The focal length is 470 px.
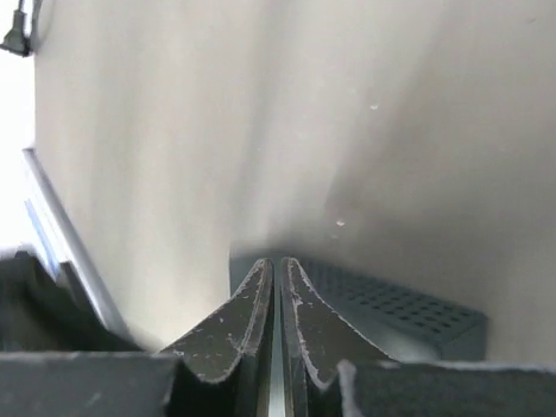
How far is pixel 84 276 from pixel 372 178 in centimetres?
37.6

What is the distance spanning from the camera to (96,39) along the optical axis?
34.4 cm

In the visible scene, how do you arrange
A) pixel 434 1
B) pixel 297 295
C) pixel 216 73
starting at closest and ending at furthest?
pixel 297 295 < pixel 434 1 < pixel 216 73

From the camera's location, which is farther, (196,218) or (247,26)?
(196,218)

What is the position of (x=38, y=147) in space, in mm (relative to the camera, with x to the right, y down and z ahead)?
(-278, -70, 544)

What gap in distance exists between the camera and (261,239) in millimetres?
219

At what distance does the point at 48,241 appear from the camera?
0.563 m

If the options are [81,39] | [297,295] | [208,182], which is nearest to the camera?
[297,295]

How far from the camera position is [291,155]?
0.631 feet

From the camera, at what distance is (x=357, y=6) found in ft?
0.506

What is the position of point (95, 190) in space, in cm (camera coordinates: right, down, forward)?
(-15.6, -1.5, 40.1)

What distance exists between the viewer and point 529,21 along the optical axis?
114 millimetres

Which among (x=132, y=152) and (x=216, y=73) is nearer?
(x=216, y=73)

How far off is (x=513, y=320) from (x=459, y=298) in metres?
0.017

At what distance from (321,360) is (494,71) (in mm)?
93

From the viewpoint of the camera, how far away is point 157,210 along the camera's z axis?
306mm

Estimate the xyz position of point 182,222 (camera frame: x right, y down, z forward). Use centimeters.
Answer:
(-5.7, 0.9, 28.1)

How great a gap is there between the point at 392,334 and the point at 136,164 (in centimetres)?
23.8

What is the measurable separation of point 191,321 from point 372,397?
0.272 meters

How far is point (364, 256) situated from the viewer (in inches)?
6.69

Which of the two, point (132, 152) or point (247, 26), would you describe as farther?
point (132, 152)

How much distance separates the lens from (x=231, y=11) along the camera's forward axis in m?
0.210

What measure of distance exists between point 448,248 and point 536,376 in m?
0.114
